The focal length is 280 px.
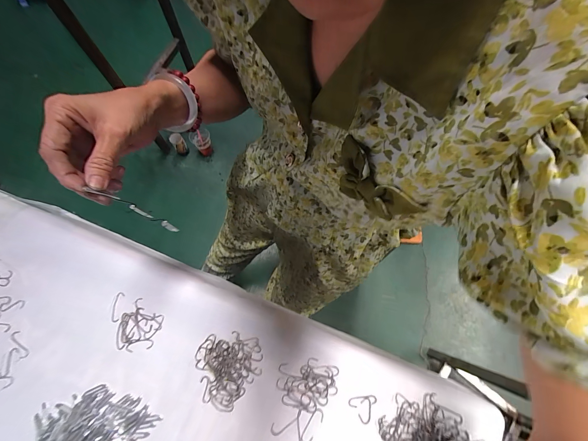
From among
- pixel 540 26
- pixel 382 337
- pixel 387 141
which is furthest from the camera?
pixel 382 337

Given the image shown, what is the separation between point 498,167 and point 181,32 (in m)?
1.430

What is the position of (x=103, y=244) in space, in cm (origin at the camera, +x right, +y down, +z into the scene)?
(-35.5, 4.5, 51.7)

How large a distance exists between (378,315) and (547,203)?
1.176 m

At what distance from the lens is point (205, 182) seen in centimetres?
139.8

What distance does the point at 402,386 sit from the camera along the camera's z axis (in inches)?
14.98

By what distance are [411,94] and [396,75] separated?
1.6 centimetres

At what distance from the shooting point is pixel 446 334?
117.4 cm

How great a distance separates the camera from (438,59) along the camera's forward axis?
0.155 metres

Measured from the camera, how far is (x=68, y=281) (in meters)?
0.456

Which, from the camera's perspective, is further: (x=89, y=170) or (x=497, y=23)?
(x=89, y=170)

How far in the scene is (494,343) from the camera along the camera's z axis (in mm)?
1199

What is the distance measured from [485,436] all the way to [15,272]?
2.329 ft

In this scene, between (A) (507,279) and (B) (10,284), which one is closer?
(A) (507,279)

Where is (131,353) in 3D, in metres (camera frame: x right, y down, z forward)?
(-0.229, 0.187, 0.392)

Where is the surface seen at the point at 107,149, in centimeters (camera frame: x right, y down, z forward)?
(-16.0, -6.1, 23.7)

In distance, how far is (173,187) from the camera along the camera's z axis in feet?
4.850

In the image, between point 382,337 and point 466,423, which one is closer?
point 466,423

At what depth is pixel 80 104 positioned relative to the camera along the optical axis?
0.760ft

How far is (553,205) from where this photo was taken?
0.389ft

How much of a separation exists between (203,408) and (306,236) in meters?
0.277

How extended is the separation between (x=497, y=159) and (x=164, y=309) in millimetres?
429

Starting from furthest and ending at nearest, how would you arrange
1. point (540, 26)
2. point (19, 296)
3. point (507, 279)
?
point (19, 296)
point (507, 279)
point (540, 26)
